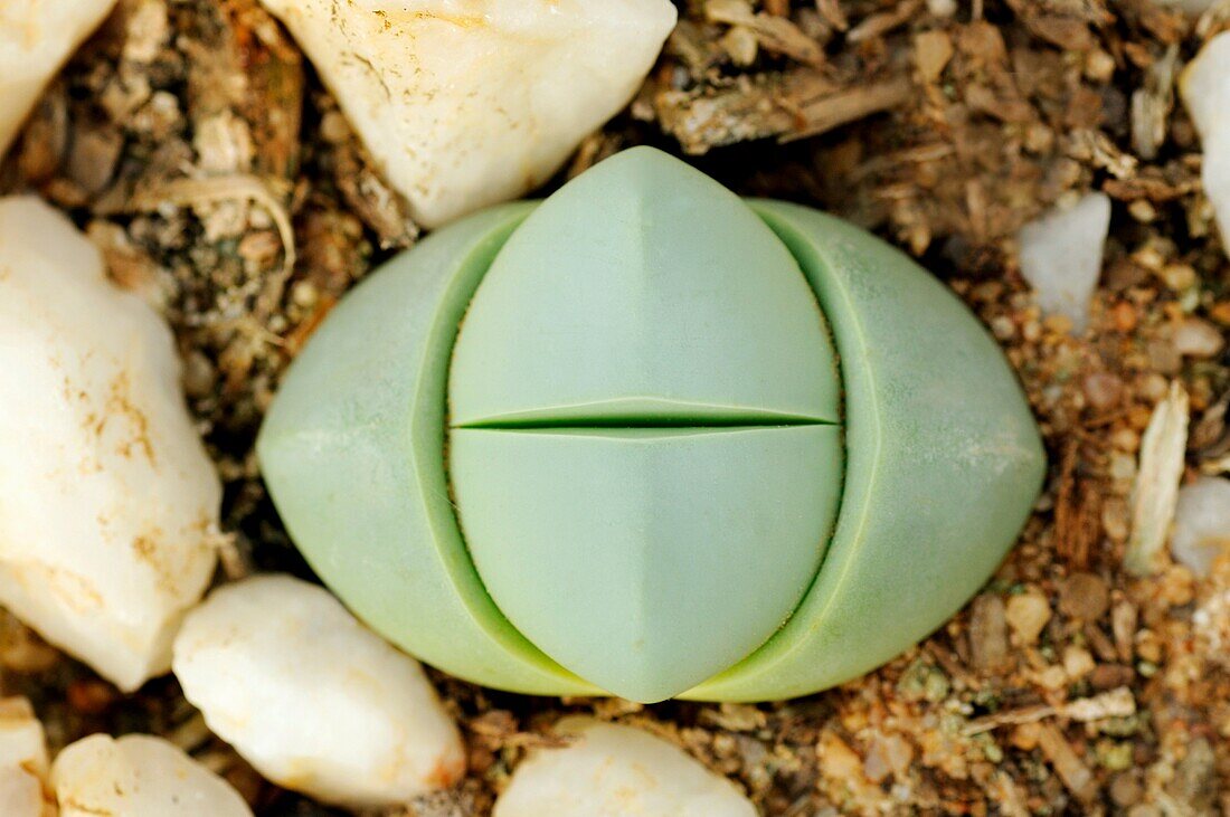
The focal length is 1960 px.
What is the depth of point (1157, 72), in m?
0.122
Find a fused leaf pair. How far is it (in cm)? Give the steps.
Pixel: (653, 444)
Edge pixels: (259, 444), (1041, 449)
Apparent span = sqrt((1041 - 259)^2 + (449 - 444)^2) = 782 px
Real span: about 4.2 cm
Distance = focal length * real span / apparent span = 1960 * 4.2 / 782 = 10.5 cm
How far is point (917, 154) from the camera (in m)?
0.123
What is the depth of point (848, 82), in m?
0.122
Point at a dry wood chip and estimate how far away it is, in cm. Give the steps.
Pixel: (1157, 481)
Edge pixels: (1138, 573), (1178, 382)
Apparent span = sqrt((1178 - 1138)^2 + (573 - 382)^2) = 195 px
Real span: about 1.2 cm
Distance = focal length * real span / apparent span = 1960 * 1.2 / 195 = 12.1 cm
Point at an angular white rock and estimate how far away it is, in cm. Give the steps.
Pixel: (315, 695)
Edge pixels: (189, 615), (455, 781)
Apparent span = sqrt((455 - 189)^2 + (781 - 615)^2) = 314 px
Real span: about 1.8 cm
Distance = focal length * real span / apparent span = 1960 * 1.8 / 314 = 11.2 cm
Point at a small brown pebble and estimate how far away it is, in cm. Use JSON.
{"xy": [987, 633], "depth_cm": 11.9}
